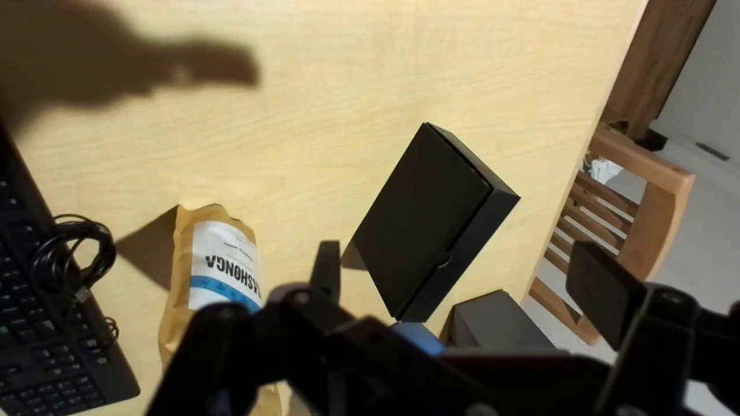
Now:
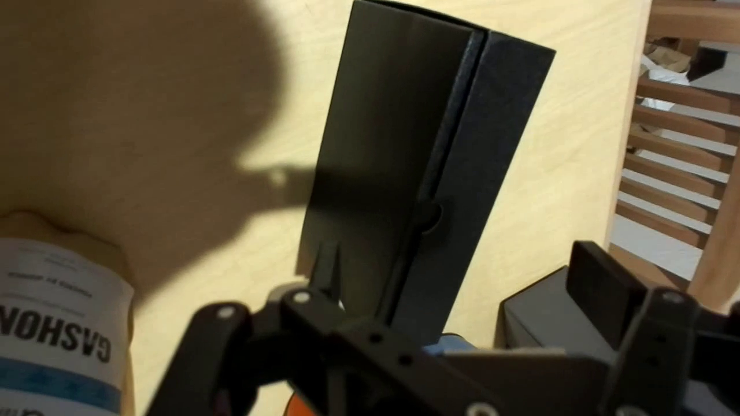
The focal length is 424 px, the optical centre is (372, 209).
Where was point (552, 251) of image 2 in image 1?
[496, 278]
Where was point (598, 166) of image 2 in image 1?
[537, 230]
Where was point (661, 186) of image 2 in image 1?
hidden
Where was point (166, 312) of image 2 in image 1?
[259, 272]
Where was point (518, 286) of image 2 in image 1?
[467, 297]
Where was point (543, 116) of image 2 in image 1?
hidden
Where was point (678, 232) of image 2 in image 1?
hidden
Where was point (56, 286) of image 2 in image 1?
[241, 253]
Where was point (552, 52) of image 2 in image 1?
[519, 198]
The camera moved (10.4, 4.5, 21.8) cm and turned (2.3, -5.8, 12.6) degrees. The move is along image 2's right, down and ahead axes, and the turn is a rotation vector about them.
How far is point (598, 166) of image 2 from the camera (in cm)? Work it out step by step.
In image 1: (537, 230)
Lens distortion: small
Corrected for the turn = (537, 230) rotated by (-2.3, 5.8, -12.6) degrees = (591, 205)
Shift in y = 205 - 166 = 39 px
Pixels from centre = 205 - 209 = -4 px
Depth = (focal length * move down - pixels from centre * move ahead) / shift = (424 * 4.5 - (-4) * 21.8) / 39 = (1908 - (-87.2)) / 39 = 1995.2 / 39 = 51.2 cm
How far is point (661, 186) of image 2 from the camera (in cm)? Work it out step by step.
In image 1: hidden, so can't triangulate
Depth by eye ~ 67.8 cm
